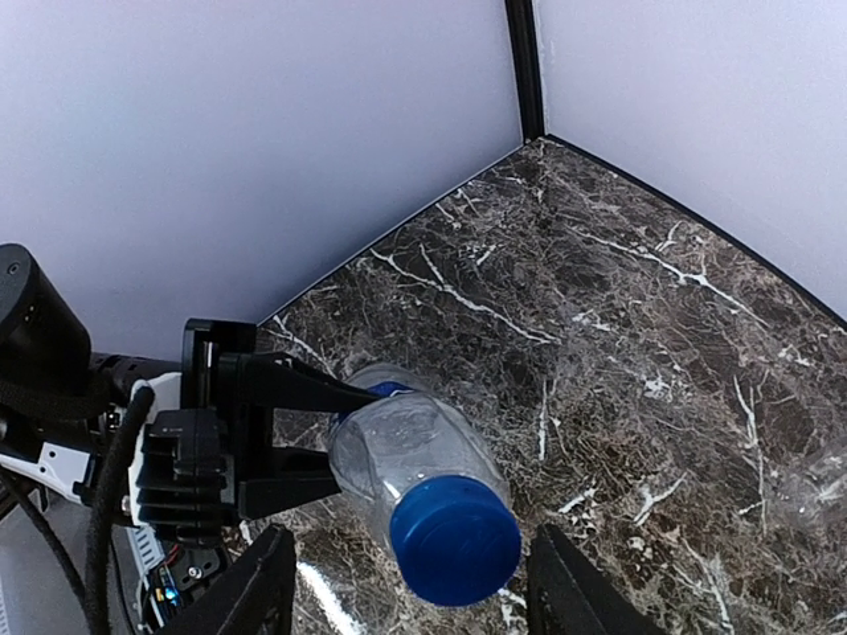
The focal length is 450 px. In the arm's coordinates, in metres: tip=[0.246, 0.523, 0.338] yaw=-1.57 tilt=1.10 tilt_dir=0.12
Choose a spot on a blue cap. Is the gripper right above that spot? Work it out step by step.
Blue cap: at (454, 529)
Spot straight below the gripper: (413, 548)
Error right in the picture ~ 0.010 m
Error up in the picture ~ 0.004 m
Picture right, in the arm's axes = (cos(yaw), sin(yaw)) = (cos(-1.57), sin(-1.57)) = (0.001, -1.000)
Picture up, in the arm's axes = (-sin(yaw), cos(yaw)) = (1.000, 0.001)
Move = error right * picture right + error up * picture up = 0.010 * (0.001, -1.000) + 0.004 * (1.000, 0.001) = (0.004, -0.010) m
Goal = tip + move = (0.246, 0.523) + (0.004, -0.010) = (0.250, 0.513) m
Distance to move = sqrt(0.004**2 + (-0.010)**2) = 0.011 m
Lined up (within 0.02 m)? 0.011 < 0.02, so yes
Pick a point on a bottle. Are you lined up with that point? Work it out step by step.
Bottle: at (428, 490)
Spot straight below the gripper: (413, 548)
Error right in the picture ~ 0.004 m
Error up in the picture ~ 0.015 m
Picture right, in the arm's axes = (cos(yaw), sin(yaw)) = (cos(-1.57), sin(-1.57)) = (0.001, -1.000)
Picture up, in the arm's axes = (-sin(yaw), cos(yaw)) = (1.000, 0.001)
Move = error right * picture right + error up * picture up = 0.004 * (0.001, -1.000) + 0.015 * (1.000, 0.001) = (0.015, -0.004) m
Goal = tip + move = (0.246, 0.523) + (0.015, -0.004) = (0.261, 0.519) m
Distance to move = sqrt(0.015**2 + (-0.004)**2) = 0.016 m
Lined up (within 0.02 m)? 0.016 < 0.02, so yes
